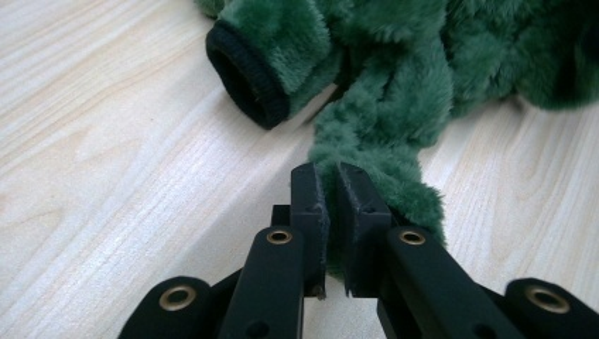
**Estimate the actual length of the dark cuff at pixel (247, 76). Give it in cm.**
4 cm

